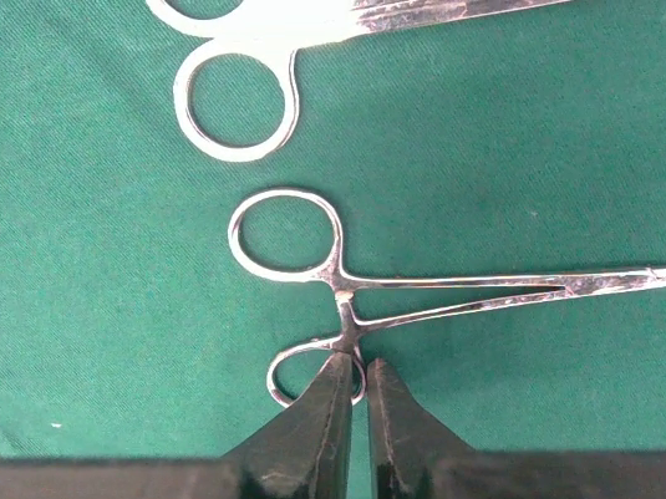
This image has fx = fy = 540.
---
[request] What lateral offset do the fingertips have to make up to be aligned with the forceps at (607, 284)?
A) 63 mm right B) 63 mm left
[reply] A
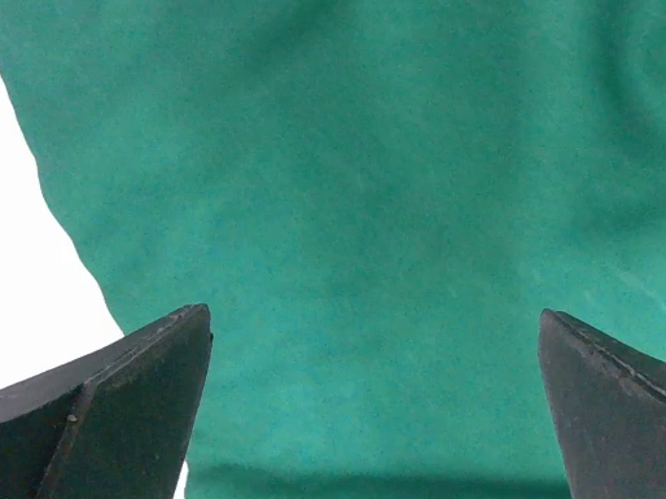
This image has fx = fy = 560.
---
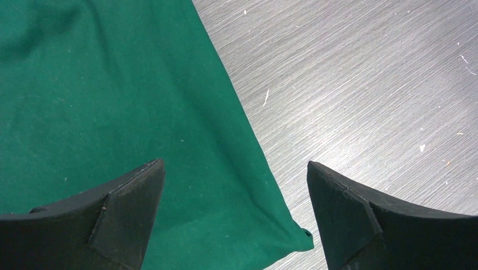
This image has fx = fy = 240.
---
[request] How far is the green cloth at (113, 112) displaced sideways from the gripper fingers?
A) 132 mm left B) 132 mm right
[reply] A
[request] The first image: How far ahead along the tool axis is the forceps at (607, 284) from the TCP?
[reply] 8 mm
